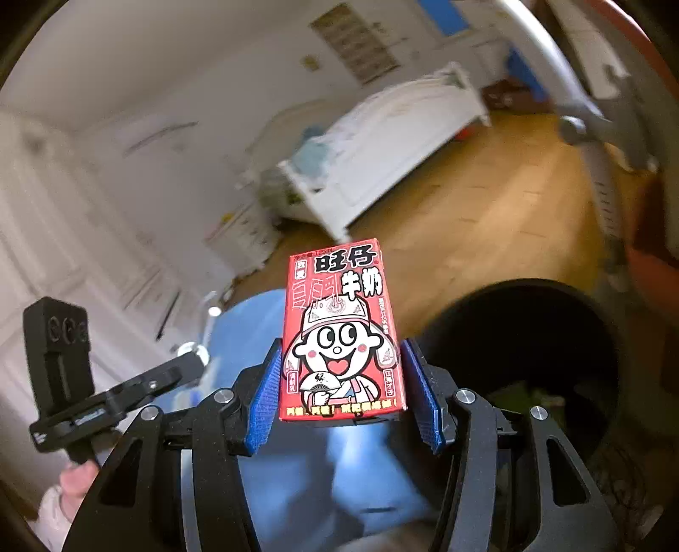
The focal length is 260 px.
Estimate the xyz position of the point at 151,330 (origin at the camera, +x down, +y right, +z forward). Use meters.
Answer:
(0.244, -0.989, 1.094)

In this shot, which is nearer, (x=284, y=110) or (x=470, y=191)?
(x=470, y=191)

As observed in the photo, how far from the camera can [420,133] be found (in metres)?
1.662

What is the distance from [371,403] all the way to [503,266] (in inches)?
38.22

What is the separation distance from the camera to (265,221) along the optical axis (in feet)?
9.350

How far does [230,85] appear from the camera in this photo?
261.4 cm

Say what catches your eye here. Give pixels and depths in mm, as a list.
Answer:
- upright red milk carton (341, 335): 111 mm
- black bin (530, 297): 278 mm

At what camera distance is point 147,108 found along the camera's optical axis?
6.747ft

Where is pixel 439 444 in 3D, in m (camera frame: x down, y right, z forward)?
(0.048, 0.029, 0.064)

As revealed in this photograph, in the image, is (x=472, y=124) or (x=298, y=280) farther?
(x=472, y=124)

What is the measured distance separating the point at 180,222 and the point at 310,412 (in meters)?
3.028

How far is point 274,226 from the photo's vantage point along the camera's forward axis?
2.950m

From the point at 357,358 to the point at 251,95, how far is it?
3.945m

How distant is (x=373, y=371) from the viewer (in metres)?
0.100

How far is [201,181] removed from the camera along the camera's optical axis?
270.9cm

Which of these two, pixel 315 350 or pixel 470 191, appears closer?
pixel 315 350

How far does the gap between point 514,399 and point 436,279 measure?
70.8cm

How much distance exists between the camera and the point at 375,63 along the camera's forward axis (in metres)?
2.831
